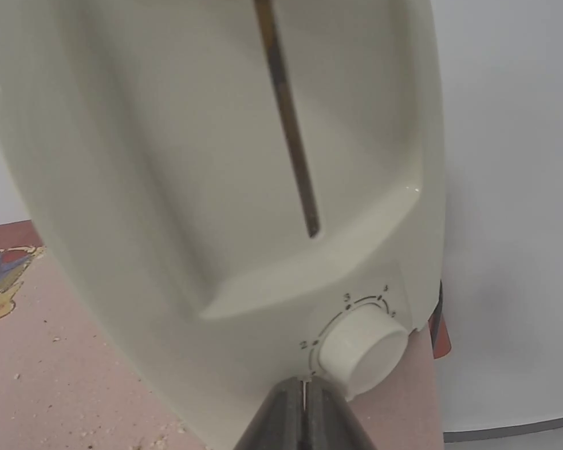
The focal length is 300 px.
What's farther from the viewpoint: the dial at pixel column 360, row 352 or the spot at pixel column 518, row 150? spot at pixel column 518, row 150
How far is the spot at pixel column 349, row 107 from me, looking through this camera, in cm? 7.1
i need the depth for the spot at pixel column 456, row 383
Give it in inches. 16.3
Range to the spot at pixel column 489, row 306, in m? 0.310
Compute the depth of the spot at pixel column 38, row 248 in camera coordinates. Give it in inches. 12.8
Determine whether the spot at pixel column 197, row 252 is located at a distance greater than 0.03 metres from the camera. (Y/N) Y
